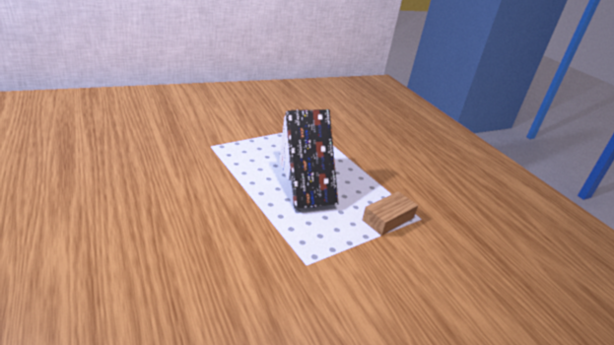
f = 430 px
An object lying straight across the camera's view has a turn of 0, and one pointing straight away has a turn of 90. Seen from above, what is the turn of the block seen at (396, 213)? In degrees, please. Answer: 39
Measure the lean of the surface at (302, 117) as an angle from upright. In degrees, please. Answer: 38
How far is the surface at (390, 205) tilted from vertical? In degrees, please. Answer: 90
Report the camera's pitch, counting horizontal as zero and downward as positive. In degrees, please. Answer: 34
